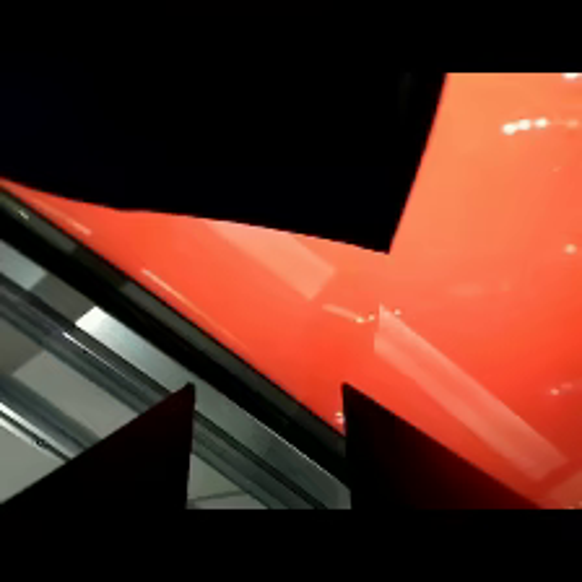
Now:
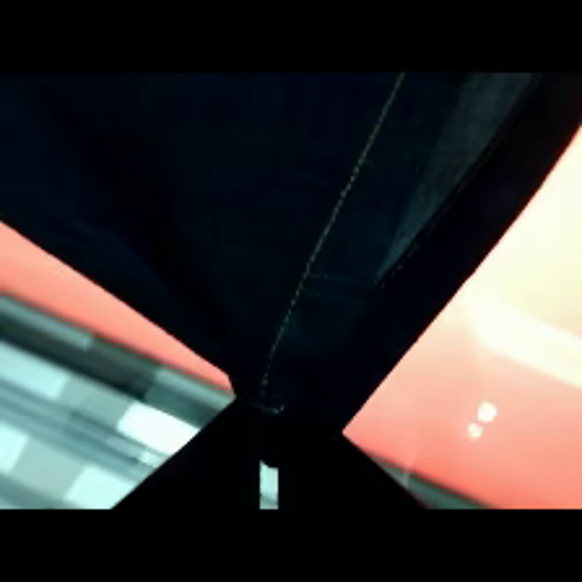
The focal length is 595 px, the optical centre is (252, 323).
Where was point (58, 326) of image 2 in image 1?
[69, 240]
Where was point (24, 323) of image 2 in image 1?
[41, 231]
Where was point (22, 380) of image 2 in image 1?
[24, 277]
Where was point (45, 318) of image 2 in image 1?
[60, 231]
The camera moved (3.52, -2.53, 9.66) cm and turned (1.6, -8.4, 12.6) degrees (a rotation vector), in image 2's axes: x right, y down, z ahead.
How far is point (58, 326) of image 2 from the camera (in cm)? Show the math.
In image 1: (69, 240)
Lens distortion: small
Corrected for the turn = (69, 240) rotated by (-1.6, 8.4, -12.6) degrees = (149, 290)
Shift in x = 149 - 58 = 91 px
Pixels from centre = 149 - 252 = -103 px
Depth = (focal length · move right - pixels from centre · move ahead) / shift = (595 · 3.52 - (-103) · 9.66) / 91 = (2094.4 - (-994.98)) / 91 = 3089.38 / 91 = 33.9 cm
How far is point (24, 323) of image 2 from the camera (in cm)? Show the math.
In image 1: (41, 231)
Lens distortion: small
Corrected for the turn = (41, 231) rotated by (-1.6, 8.4, -12.6) degrees = (122, 288)
Shift in x = 122 - 24 = 98 px
Pixels from centre = 122 - 252 = -130 px
Depth = (focal length · move right - pixels from centre · move ahead) / shift = (595 · 3.52 - (-130) · 9.66) / 98 = (2094.4 - (-1255.8)) / 98 = 3350.2 / 98 = 34.2 cm
